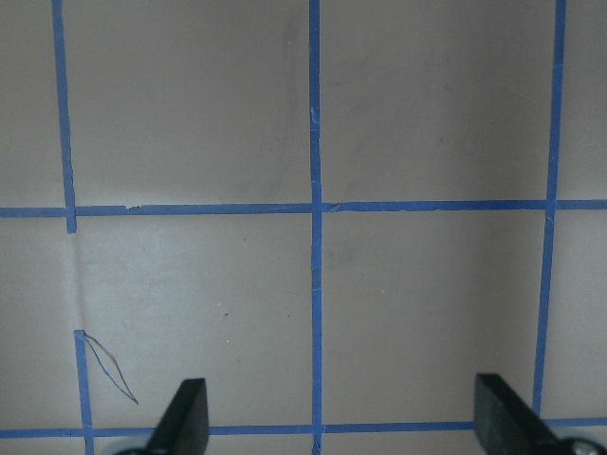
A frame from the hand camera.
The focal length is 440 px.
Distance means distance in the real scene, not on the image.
Query: Measure the point at (332, 342) to the point at (584, 181), straight line.
Result: 30.4 centimetres or so.
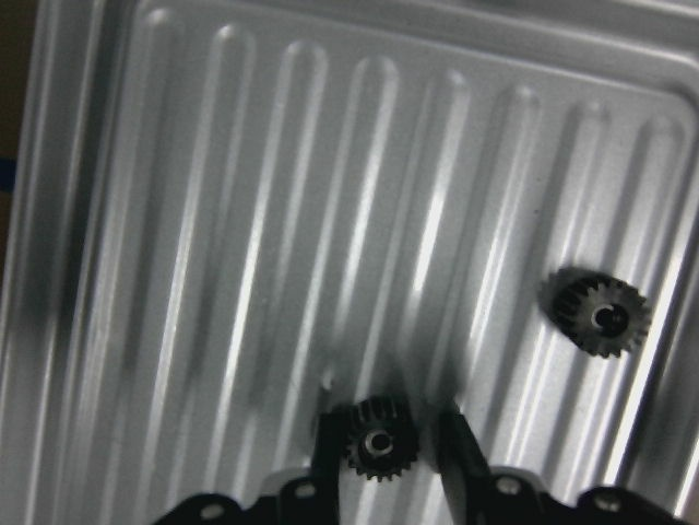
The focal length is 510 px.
Query: Measure the point at (82, 479) to the point at (189, 423), straight line.
Result: 4.1 centimetres or so.
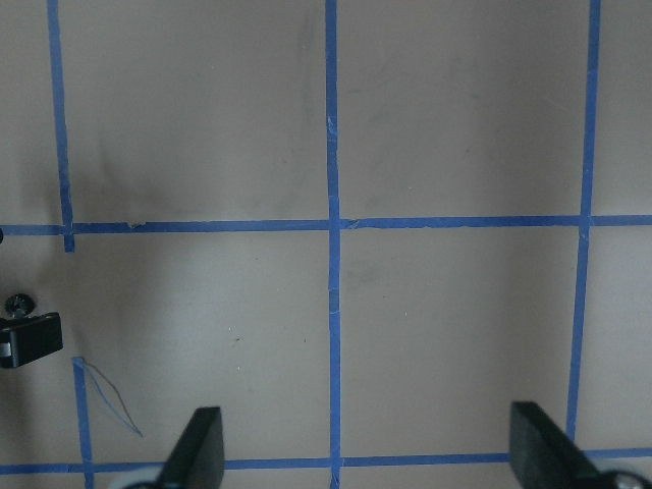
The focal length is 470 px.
Query: Measure the point at (406, 82) to the point at (311, 198), straight line.
Result: 13.6 centimetres or so.
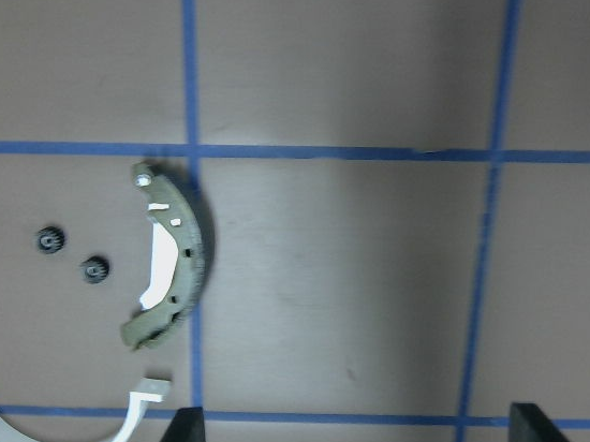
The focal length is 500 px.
Query: Measure the point at (91, 388) to the point at (349, 231), straight line.
Result: 28.7 centimetres or so.
